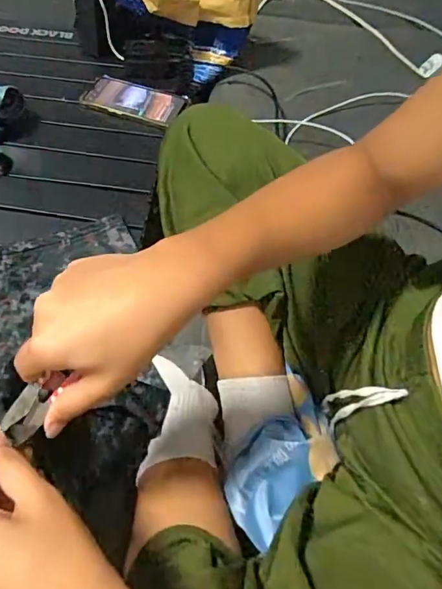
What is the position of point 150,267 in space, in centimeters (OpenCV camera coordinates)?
(-4.1, -1.6, 25.7)

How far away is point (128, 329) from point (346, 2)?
1.093m

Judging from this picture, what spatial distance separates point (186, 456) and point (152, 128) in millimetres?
443

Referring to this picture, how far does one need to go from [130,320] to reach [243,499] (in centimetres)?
25.5

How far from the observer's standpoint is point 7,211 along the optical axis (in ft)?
1.707

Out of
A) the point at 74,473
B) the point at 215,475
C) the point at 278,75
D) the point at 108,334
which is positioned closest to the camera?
the point at 108,334

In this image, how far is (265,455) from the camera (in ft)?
1.459

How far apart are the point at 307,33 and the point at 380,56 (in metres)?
0.188

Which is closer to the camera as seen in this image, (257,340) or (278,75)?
(257,340)

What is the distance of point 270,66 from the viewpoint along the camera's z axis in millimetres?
806

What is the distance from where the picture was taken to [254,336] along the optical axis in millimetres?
497

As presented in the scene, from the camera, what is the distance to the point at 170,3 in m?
0.661

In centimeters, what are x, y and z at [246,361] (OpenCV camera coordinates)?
(2.2, 6.3, 49.7)

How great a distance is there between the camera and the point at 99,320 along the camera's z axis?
0.248 metres

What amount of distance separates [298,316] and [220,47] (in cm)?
53.0

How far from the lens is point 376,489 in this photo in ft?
1.372

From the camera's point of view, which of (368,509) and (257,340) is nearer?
(368,509)

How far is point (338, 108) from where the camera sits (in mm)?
755

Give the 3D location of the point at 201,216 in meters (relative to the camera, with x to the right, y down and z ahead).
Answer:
(-0.022, -0.087, 0.482)

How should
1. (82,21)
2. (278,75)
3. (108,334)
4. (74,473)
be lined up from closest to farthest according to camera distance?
(108,334) → (74,473) → (82,21) → (278,75)

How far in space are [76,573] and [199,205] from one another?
341 mm

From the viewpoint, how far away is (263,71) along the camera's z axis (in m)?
0.790

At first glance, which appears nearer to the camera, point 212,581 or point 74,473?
point 212,581
